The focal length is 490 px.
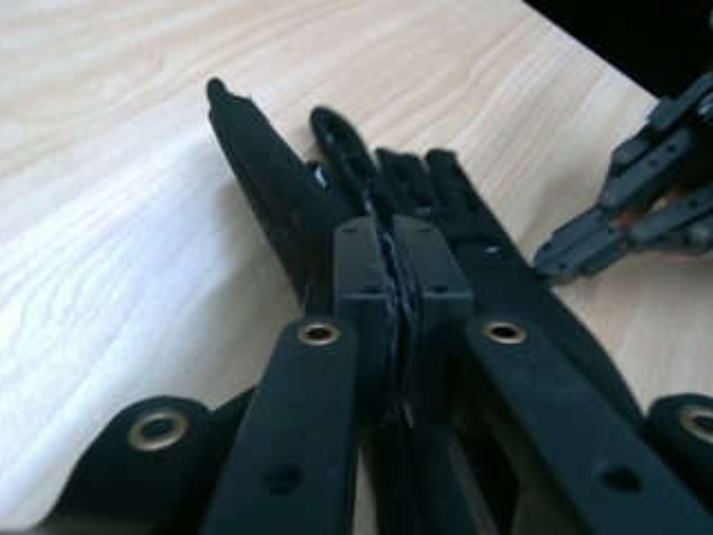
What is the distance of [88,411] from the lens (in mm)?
159

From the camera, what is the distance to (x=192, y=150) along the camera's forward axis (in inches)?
8.88

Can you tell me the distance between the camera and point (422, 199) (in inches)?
9.34

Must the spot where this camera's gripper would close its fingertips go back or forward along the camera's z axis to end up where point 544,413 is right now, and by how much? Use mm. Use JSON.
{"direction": "back", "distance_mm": 53}

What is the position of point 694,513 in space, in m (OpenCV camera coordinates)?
(0.032, 0.023, 0.046)

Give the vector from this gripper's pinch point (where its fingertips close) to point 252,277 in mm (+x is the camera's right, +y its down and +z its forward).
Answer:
(-52, 2, 90)

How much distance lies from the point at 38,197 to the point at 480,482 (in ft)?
0.649

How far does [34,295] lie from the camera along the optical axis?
6.78 inches

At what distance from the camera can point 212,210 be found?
212mm

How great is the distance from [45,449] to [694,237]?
259 millimetres

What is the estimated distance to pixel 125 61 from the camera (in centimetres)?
24.1

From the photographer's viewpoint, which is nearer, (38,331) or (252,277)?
(38,331)

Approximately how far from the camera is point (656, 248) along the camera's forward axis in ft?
0.731

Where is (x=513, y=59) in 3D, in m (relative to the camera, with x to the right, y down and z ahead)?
(0.115, -0.152, 0.354)

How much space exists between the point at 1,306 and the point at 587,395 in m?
0.187

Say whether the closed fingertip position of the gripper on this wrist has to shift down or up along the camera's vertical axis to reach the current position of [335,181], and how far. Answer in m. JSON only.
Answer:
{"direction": "up", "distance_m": 0.043}

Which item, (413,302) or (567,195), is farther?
(567,195)

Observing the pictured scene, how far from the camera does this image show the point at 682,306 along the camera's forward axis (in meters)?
0.275

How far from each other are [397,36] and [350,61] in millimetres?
50

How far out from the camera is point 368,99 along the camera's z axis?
0.281 meters

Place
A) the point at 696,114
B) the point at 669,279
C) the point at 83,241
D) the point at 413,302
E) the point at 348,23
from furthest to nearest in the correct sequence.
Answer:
the point at 348,23 → the point at 669,279 → the point at 696,114 → the point at 83,241 → the point at 413,302

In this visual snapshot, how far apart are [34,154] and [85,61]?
0.063 metres

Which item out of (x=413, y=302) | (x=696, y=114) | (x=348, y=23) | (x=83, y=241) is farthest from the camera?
(x=348, y=23)

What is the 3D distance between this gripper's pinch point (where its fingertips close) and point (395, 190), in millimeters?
131

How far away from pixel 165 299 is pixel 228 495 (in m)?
0.151

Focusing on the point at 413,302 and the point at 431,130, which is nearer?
the point at 413,302

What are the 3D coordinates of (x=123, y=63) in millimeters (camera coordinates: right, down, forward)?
(-117, -102, 240)
